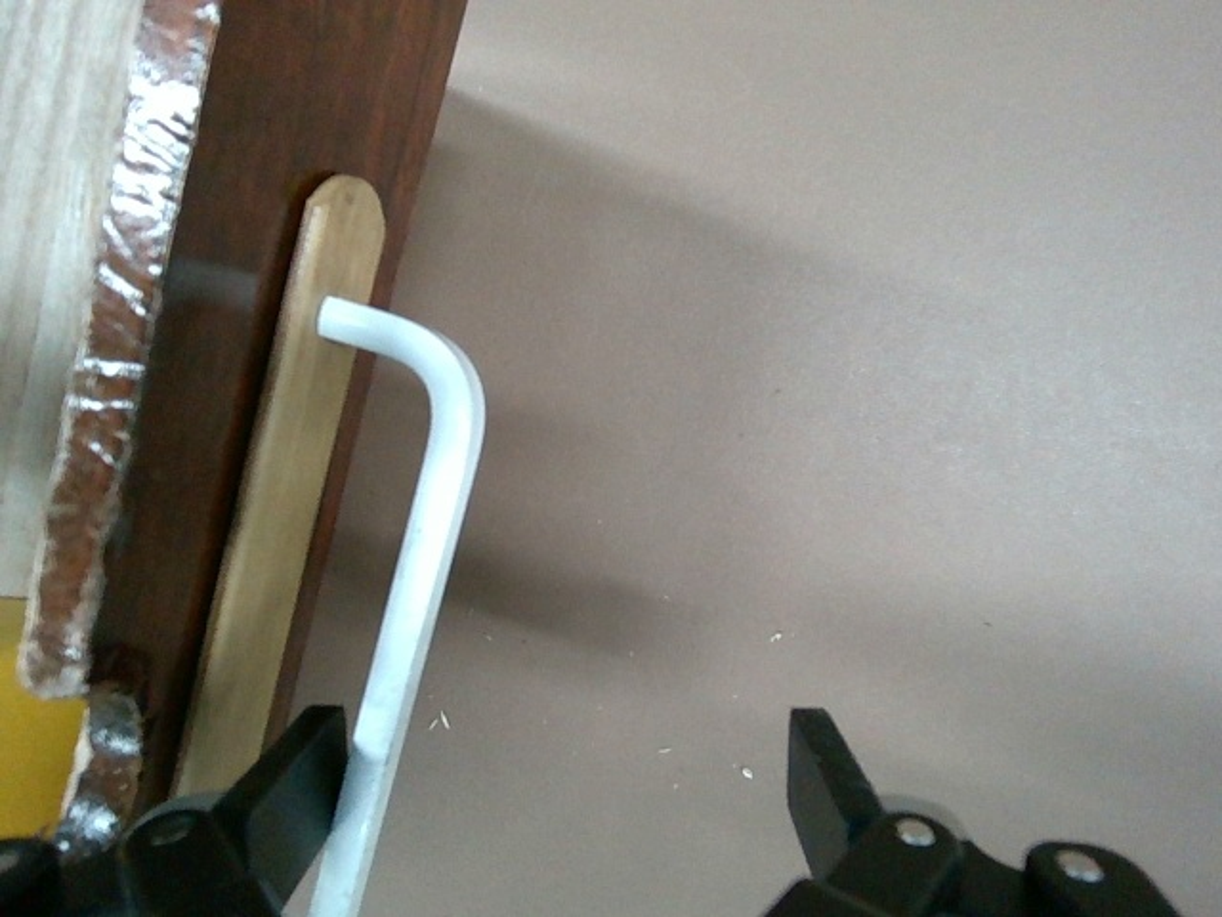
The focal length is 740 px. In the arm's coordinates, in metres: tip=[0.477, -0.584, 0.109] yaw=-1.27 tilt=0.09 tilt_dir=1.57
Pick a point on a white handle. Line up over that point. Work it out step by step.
White handle: at (443, 367)
Where the gripper would land: (615, 613)
Error right in the image ≈ -0.015 m
Error up in the image ≈ 0.082 m
Image right, in the arm's axes = (cos(yaw), sin(yaw)) = (cos(-1.27), sin(-1.27)) = (0.296, -0.955)
Image up, in the arm's axes = (-sin(yaw), cos(yaw)) = (0.955, 0.296)
Move = error right · image right + error up · image up = -0.015 · (0.296, -0.955) + 0.082 · (0.955, 0.296) = (0.074, 0.039) m
Target = tip + move = (0.477, -0.584) + (0.074, 0.039) = (0.551, -0.545) m
Distance to move = √(0.074² + 0.039²) = 0.084 m
Lined up already (within 0.02 m)? 0.084 ≥ 0.02, so no
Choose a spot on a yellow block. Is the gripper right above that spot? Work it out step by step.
Yellow block: at (41, 730)
Where the gripper would land: (615, 613)
Error right in the image ≈ -0.117 m
Error up in the image ≈ 0.006 m, after correcting for the viewing angle (in raw pixels, the point is below the landing spot)
Image right, in the arm's axes = (cos(yaw), sin(yaw)) = (cos(-1.27), sin(-1.27)) = (0.296, -0.955)
Image up, in the arm's axes = (-sin(yaw), cos(yaw)) = (0.955, 0.296)
Move = error right · image right + error up · image up = -0.117 · (0.296, -0.955) + 0.006 · (0.955, 0.296) = (-0.029, 0.114) m
Target = tip + move = (0.477, -0.584) + (-0.029, 0.114) = (0.448, -0.470) m
Distance to move = √((-0.029)² + 0.114²) = 0.118 m
Lined up (within 0.02 m)? 0.118 ≥ 0.02, so no
